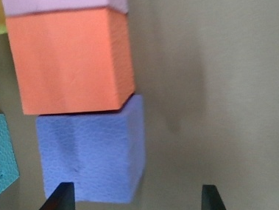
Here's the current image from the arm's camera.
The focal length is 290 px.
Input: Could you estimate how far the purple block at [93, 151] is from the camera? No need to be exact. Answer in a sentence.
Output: Relative to the camera, the purple block at [93, 151] sits at a depth of 7 inches.
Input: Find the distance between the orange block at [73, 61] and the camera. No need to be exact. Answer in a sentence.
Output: Seen from the camera, the orange block at [73, 61] lies at a depth of 7 inches.
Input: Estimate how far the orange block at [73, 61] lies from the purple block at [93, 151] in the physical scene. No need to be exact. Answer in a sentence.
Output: The vector from the purple block at [93, 151] to the orange block at [73, 61] has a length of 2 inches.
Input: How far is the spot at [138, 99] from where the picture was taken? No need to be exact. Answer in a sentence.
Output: The z-distance from the camera to the spot at [138, 99] is 8 inches.
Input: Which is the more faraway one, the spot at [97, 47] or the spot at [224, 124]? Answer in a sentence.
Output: Depth comparison of the spot at [97, 47] and the spot at [224, 124]: the farther is the spot at [224, 124].
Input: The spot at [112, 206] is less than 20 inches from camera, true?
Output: yes
